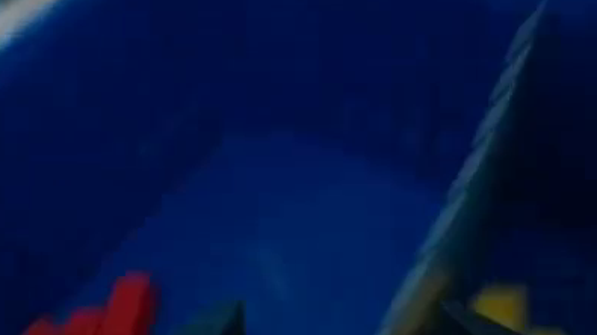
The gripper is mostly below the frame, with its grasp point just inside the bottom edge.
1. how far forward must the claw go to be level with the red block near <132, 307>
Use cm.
26cm along the approach axis.
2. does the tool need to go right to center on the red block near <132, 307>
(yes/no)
no
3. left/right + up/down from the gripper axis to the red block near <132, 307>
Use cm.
Move the gripper 15cm to the left and 14cm down.
